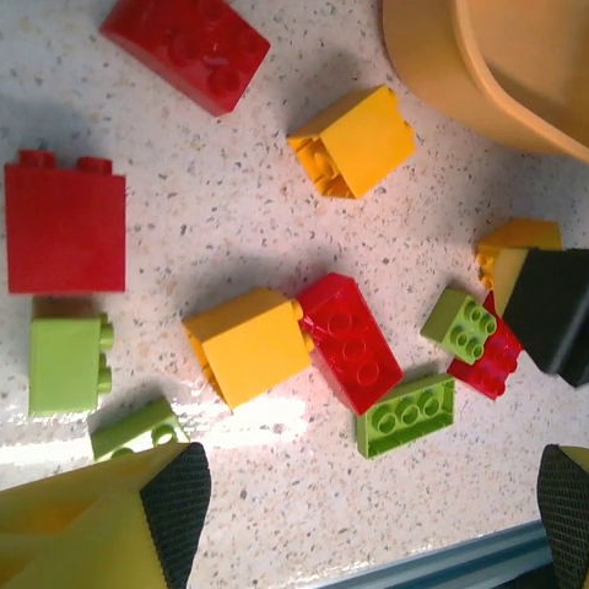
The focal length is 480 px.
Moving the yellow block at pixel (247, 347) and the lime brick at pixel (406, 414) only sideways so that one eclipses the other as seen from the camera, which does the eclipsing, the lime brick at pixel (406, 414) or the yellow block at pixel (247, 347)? The yellow block
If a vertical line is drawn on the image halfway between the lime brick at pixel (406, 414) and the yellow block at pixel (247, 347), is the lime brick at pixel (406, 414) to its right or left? Right
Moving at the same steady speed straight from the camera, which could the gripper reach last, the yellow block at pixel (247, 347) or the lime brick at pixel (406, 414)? The lime brick
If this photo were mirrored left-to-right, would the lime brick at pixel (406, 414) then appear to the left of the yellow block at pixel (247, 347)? Yes
